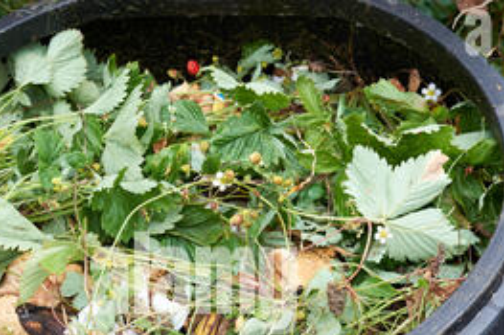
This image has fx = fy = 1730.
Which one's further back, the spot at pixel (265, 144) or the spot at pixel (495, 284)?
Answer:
the spot at pixel (265, 144)
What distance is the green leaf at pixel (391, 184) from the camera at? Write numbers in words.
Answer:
one hundred thirty-one centimetres
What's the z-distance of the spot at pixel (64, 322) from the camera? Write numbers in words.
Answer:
one hundred thirty-four centimetres
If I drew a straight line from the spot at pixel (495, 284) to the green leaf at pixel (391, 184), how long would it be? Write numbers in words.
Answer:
fifteen centimetres
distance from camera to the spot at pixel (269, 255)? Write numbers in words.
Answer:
one hundred thirty-four centimetres
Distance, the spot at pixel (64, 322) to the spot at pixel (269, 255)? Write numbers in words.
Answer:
seventeen centimetres
